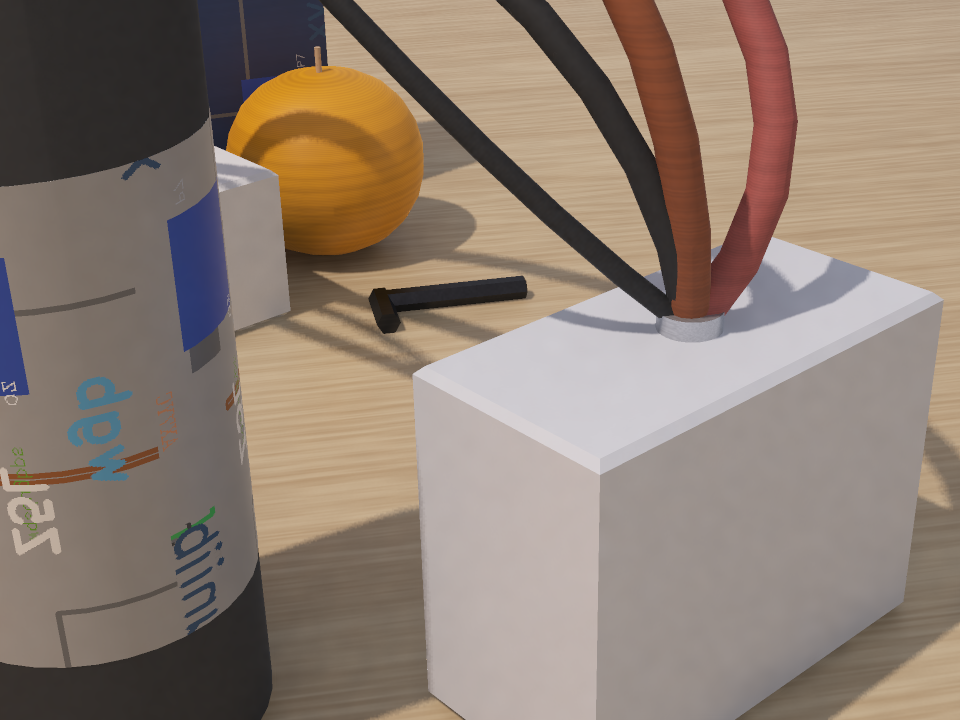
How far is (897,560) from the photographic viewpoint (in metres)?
0.381

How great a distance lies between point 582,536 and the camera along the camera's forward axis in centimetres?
29.4

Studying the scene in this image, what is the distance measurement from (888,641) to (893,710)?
0.027 m

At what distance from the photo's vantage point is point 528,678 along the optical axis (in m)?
0.326

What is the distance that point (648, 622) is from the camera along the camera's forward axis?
0.312m

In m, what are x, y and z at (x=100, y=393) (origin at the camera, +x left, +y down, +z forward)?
(0.075, 0.007, 0.289)

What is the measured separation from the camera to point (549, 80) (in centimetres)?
84.4

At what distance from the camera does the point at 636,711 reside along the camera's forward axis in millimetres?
321

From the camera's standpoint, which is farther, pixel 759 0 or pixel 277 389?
pixel 277 389

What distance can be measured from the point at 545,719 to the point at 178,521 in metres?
0.093

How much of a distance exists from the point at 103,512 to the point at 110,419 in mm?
21

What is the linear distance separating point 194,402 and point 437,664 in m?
0.096

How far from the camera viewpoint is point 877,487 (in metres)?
0.360

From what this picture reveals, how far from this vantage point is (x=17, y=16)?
0.832ft

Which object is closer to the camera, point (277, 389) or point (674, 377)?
point (674, 377)

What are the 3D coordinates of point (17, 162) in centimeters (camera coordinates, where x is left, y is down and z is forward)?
(8.4, -3.6, 26.5)

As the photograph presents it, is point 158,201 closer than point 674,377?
Yes

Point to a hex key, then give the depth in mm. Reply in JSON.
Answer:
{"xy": [441, 297], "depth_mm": 566}
